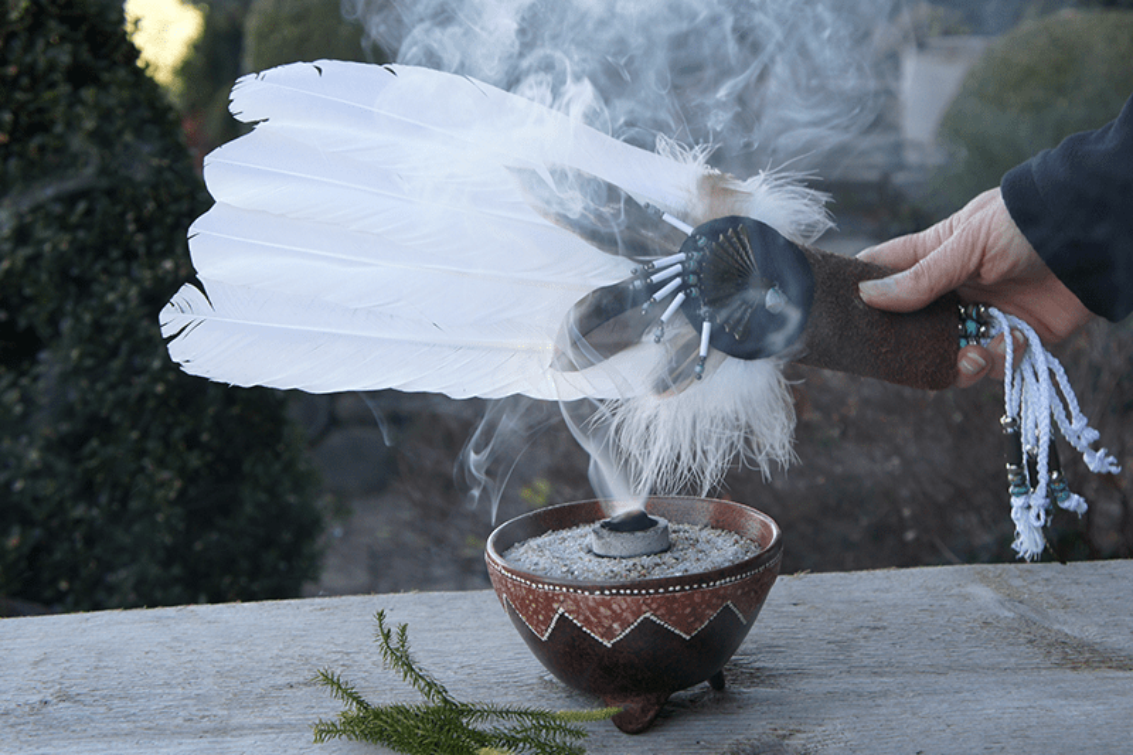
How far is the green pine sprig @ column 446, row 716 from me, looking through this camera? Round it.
~0.55m
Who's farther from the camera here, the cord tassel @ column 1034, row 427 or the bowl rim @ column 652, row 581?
the cord tassel
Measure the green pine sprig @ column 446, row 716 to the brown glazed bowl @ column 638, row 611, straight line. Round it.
~0.10m
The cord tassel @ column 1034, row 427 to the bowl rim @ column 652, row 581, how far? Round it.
~0.22m
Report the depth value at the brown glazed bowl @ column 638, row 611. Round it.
~0.52m
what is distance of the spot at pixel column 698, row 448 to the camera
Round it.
~0.62m
